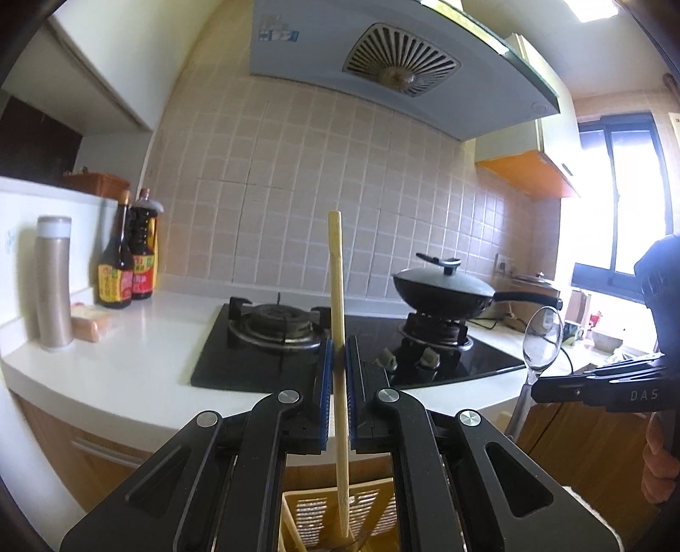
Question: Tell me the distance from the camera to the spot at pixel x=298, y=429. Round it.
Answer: 7cm.

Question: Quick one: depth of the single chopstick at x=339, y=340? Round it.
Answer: 12cm.

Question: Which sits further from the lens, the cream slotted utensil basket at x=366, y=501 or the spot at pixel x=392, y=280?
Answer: The spot at pixel x=392, y=280.

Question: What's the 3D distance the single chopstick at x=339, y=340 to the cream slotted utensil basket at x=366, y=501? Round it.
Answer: 16cm.

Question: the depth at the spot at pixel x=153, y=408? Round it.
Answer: 21cm.

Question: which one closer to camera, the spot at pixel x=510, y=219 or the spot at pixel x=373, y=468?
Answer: The spot at pixel x=373, y=468.

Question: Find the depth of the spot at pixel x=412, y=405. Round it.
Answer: 7cm.

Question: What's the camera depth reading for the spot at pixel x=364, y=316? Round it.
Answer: 80cm.

